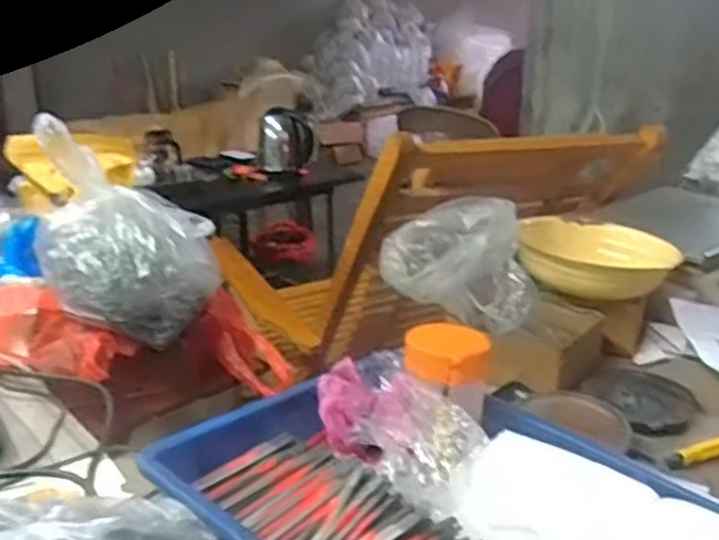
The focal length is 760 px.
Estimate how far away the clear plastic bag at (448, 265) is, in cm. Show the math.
Endpoints: (380, 275), (529, 276)
True size ≈ 16.9 cm
Apparent size = √((529 − 380)² + (276 − 275)²) = 149 px
Depth = focal length × true size ÷ apparent size = 760 × 16.9 ÷ 149 = 86.2 cm
